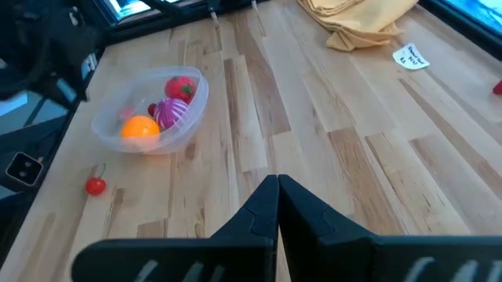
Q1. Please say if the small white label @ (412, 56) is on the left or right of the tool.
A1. That's right.

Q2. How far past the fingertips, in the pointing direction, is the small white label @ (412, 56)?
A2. 345 mm or so.

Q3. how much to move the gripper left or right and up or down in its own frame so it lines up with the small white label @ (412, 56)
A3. Move 246 mm to the right and 40 mm up.

